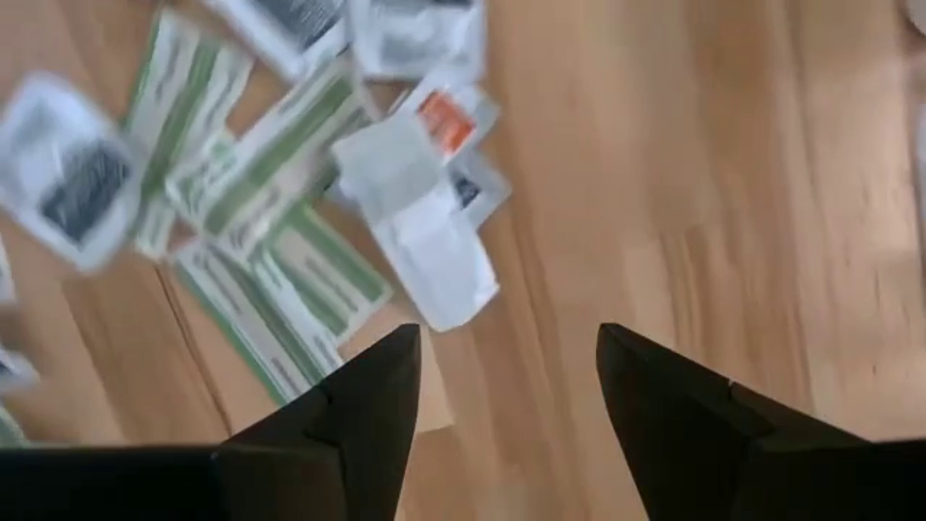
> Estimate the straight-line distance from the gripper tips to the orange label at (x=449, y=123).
103 mm
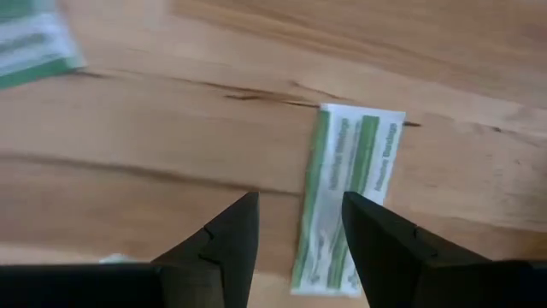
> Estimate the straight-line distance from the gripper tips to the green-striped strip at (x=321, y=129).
29 mm
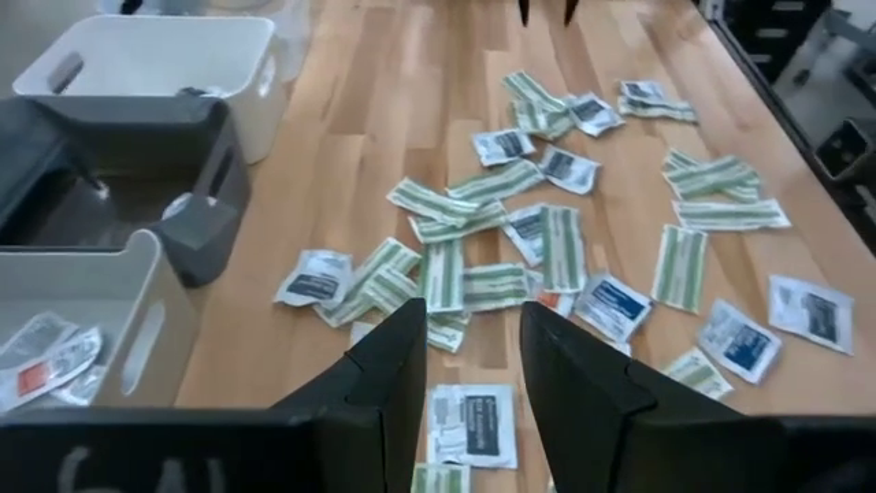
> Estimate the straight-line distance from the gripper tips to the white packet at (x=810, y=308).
353 mm
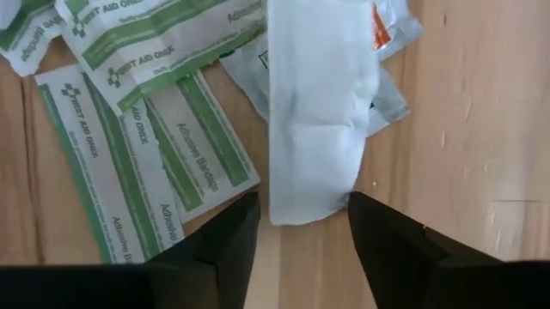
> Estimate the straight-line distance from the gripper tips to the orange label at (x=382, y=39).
67 mm
